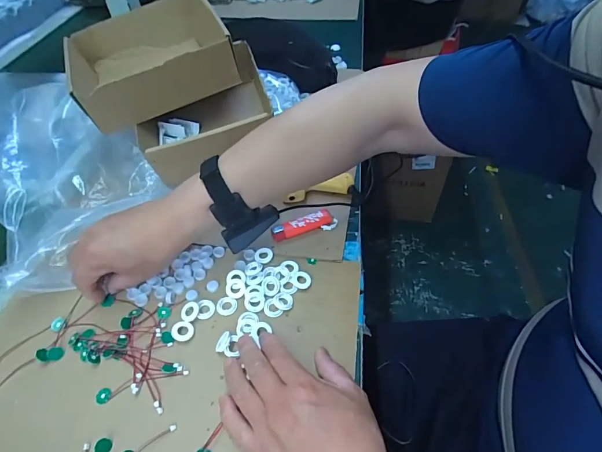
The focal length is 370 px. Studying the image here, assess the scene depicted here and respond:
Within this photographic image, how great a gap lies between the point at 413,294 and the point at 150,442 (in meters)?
1.037

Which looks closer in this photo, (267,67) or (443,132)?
(443,132)

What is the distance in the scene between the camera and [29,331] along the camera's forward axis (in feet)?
1.358

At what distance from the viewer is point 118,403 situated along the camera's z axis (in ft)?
1.187

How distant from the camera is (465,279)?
4.156ft

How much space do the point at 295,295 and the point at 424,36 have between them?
1336 millimetres

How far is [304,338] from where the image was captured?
15.62 inches

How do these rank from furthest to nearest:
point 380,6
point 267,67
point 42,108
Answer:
point 380,6
point 267,67
point 42,108

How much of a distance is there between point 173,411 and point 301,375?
0.135m

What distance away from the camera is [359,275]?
449 millimetres

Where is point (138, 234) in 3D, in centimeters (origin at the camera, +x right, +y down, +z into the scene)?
(-16.7, 0.9, 37.8)

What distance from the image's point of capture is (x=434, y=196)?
1392mm

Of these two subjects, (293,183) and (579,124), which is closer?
(579,124)

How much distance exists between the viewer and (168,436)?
339mm

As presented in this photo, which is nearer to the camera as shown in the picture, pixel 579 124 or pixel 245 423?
pixel 579 124

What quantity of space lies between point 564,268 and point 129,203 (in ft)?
4.659

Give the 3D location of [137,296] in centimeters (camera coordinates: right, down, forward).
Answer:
(-19.3, 8.3, 43.4)

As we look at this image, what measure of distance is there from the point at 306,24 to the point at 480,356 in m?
0.866

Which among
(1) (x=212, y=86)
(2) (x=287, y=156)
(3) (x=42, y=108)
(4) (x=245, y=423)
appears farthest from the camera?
(3) (x=42, y=108)

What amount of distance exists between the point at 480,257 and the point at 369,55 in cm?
85.3

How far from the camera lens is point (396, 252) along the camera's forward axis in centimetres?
135.0

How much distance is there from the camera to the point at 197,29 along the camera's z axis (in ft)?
1.978

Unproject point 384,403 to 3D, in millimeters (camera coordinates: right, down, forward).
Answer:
(116, 247, 511)
